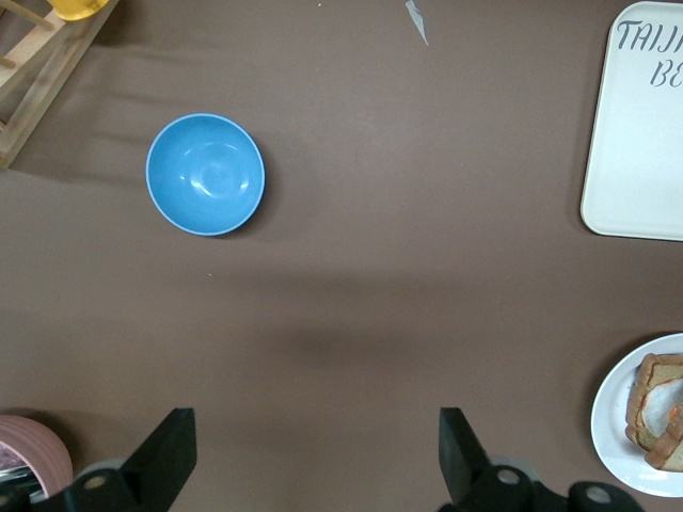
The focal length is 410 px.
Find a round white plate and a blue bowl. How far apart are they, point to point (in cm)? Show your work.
Round white plate: at (622, 458), depth ≈ 53.5 cm
Blue bowl: at (205, 162), depth ≈ 49.5 cm
Difference in the image plane ≈ 65.0 cm
Depth difference = 53.5 - 49.5 = 4.0 cm
Distance = √(difference in the image plane² + depth difference²) = √(65.0² + 4.0²) = 65.1 cm
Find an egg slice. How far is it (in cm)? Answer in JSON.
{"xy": [665, 397], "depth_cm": 50.5}
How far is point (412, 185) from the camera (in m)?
0.507
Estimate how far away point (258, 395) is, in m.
0.552
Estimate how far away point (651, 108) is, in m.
0.486
